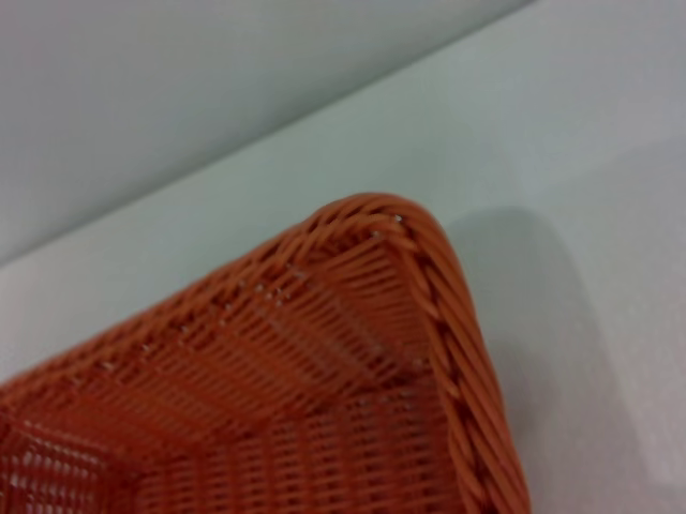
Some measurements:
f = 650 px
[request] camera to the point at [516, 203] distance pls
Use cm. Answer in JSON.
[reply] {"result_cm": 30.5}
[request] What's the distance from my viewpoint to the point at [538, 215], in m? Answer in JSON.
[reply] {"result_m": 0.297}
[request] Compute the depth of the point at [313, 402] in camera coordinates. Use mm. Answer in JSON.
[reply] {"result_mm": 314}
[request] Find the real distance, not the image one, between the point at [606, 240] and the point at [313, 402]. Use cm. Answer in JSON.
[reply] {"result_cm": 15.2}
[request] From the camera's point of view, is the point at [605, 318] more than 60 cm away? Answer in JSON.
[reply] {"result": false}
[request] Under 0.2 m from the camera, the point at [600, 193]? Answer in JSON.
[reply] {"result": false}
